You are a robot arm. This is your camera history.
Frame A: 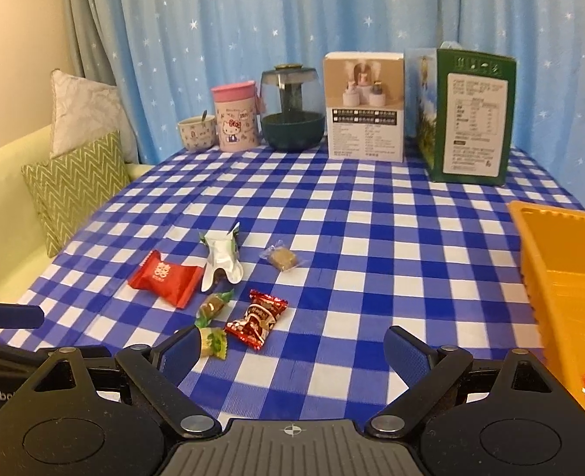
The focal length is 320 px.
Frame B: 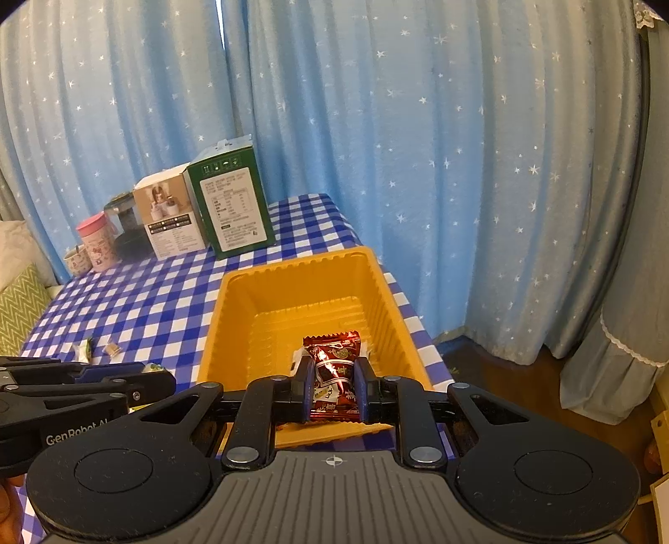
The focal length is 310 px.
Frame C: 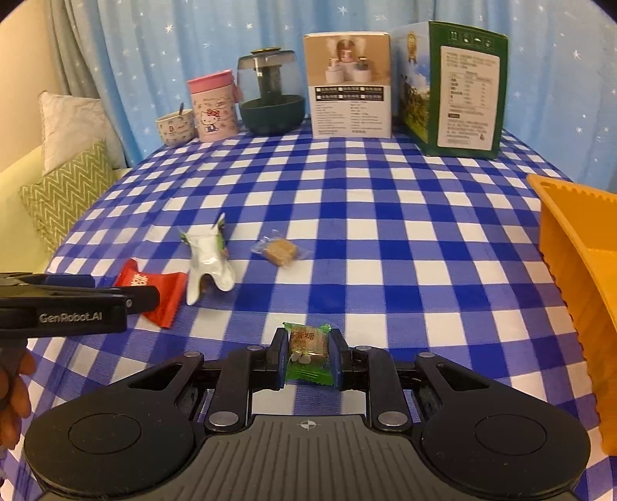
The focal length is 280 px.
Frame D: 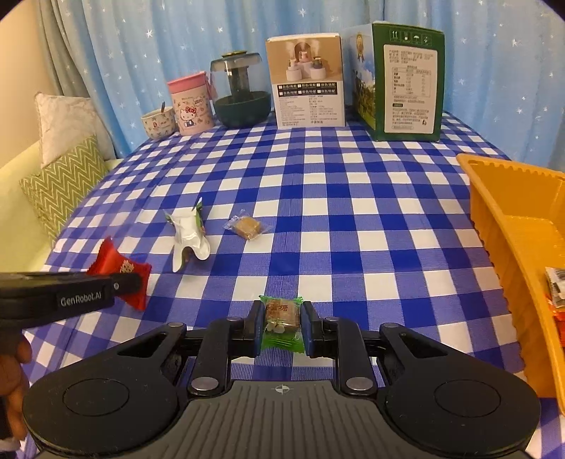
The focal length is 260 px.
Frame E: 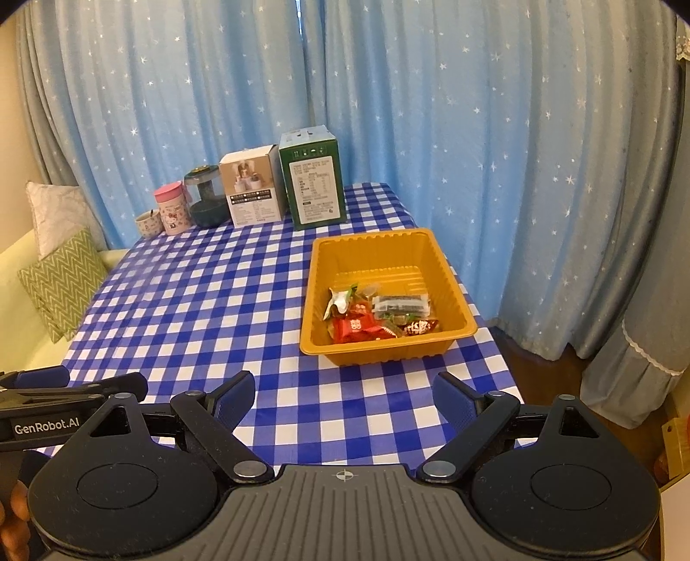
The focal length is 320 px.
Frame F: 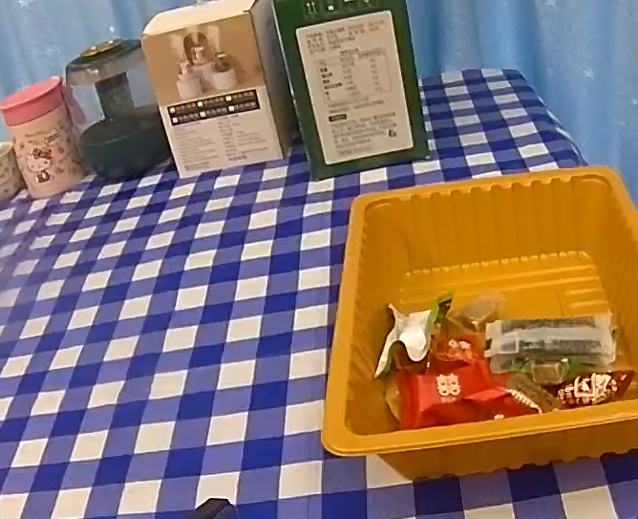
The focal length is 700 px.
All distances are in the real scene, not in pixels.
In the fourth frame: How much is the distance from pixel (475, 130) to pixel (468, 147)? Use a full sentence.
Pixel (468, 147) lies at a distance from pixel (475, 130) of about 36.3 cm.
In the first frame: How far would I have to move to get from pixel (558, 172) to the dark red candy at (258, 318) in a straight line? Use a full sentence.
The distance of pixel (558, 172) from the dark red candy at (258, 318) is about 82.0 cm.
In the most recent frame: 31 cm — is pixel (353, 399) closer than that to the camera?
no
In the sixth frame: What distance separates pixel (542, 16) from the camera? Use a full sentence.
Relative to the camera, pixel (542, 16) sits at a depth of 93.5 cm.
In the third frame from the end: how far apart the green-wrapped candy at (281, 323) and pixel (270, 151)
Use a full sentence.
The estimated distance from pixel (270, 151) to the green-wrapped candy at (281, 323) is 33.7 cm.
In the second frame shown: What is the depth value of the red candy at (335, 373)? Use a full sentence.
The picture puts the red candy at (335, 373) at a depth of 13.3 cm.
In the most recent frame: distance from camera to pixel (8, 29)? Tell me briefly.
The picture puts pixel (8, 29) at a depth of 118.3 cm.
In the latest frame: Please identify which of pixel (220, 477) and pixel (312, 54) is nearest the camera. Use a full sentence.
Of pixel (220, 477) and pixel (312, 54), the camera is closer to pixel (220, 477).
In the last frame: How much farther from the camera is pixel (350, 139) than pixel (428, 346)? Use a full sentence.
The difference in camera distance, pixel (350, 139) minus pixel (428, 346), is 30.2 cm.
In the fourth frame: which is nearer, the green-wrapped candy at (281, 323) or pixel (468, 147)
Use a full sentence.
Comparing the green-wrapped candy at (281, 323) with pixel (468, 147), the nearer to the camera is the green-wrapped candy at (281, 323).
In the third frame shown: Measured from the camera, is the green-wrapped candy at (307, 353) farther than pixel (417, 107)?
no
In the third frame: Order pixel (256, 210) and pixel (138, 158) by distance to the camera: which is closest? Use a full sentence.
Weighing pixel (256, 210) against pixel (138, 158) for camera distance, the nearer is pixel (256, 210).
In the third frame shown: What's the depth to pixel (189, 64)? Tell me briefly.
Along the camera's viewing axis, pixel (189, 64) is 70.5 cm out.
